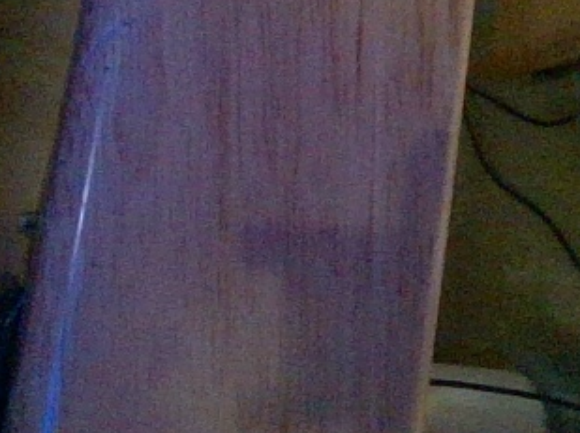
pixel (381, 194) depth estimate	88 millimeters
pixel (40, 400) distance from lens	76 millimeters
pixel (410, 246) range from camera	89 millimeters
pixel (237, 197) → pixel (457, 23) length	35 millimeters
true distance pixel (40, 400) to pixel (166, 364)	13 millimeters
range to pixel (457, 23)	91 millimeters
pixel (263, 115) distance to camera	84 millimeters
distance from pixel (410, 246) to pixel (381, 194)	7 millimeters
